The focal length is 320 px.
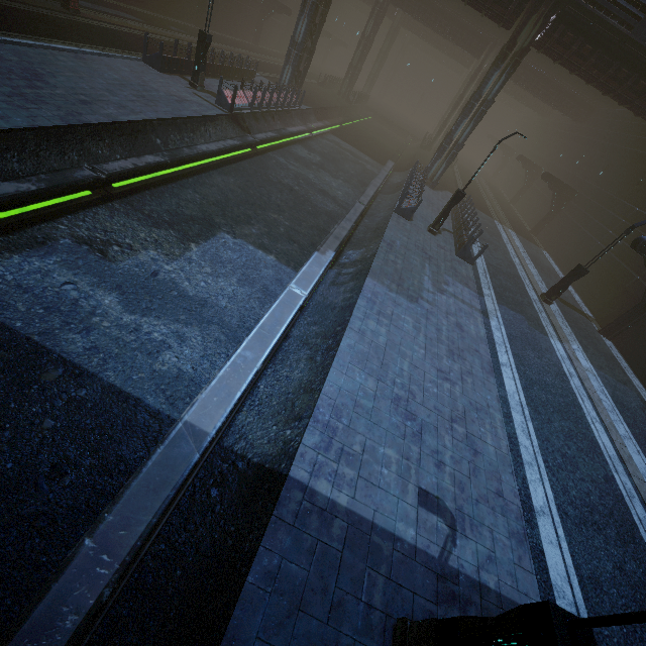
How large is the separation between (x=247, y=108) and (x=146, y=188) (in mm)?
11030

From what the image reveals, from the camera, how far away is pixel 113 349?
6578 mm

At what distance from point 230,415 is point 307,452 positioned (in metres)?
1.83

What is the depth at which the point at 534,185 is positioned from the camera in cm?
3988

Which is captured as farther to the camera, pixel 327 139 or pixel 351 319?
pixel 327 139

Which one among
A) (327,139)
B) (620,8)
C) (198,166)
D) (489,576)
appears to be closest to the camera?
(489,576)

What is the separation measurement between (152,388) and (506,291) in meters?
16.6

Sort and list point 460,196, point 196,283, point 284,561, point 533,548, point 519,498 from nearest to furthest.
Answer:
point 284,561 → point 533,548 → point 519,498 → point 196,283 → point 460,196

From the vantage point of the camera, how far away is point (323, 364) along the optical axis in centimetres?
774

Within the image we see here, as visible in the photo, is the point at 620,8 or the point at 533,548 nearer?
the point at 533,548

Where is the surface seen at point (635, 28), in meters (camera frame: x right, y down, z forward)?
(17.53, -16.51, 18.12)

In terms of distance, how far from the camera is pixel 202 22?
30672mm

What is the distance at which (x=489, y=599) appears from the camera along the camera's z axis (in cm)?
529

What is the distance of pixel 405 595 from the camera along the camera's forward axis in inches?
188

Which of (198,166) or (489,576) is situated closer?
(489,576)

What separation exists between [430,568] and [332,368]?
12.9 feet

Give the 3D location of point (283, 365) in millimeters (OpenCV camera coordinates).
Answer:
(-991, 1067, 8031)

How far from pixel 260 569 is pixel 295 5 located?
62.3m

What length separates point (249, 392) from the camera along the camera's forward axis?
23.7ft

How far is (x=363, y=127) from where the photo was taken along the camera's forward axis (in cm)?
3997

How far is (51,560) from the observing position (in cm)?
425

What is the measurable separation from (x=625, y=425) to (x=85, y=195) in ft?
64.0

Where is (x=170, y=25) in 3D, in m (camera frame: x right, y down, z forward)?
(-12.22, -23.76, 25.81)
